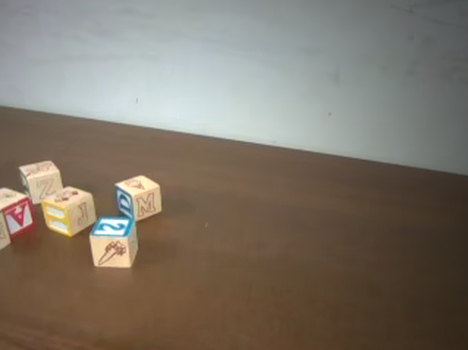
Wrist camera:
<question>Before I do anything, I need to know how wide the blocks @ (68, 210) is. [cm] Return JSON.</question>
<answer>{"answer_cm": 4.6}</answer>
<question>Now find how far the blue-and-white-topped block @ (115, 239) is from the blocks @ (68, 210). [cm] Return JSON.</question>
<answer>{"answer_cm": 6.8}</answer>
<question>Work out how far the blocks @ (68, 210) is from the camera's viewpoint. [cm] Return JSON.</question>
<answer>{"answer_cm": 40.9}</answer>
